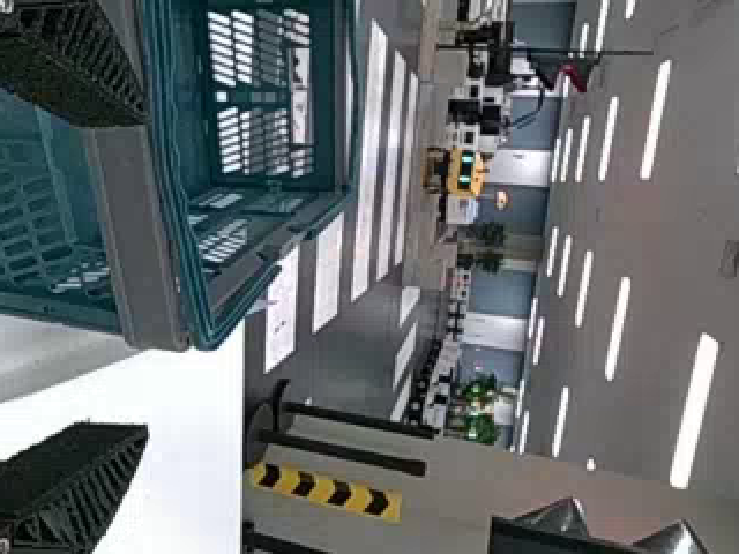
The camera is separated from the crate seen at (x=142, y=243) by 22.6 centimetres.
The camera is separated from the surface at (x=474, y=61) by 825.2 centimetres.
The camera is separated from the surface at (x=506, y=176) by 1315.8 centimetres.
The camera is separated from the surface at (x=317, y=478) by 250.4 centimetres.
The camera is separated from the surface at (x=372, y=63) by 395.0 centimetres.
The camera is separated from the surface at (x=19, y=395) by 28.7 centimetres.
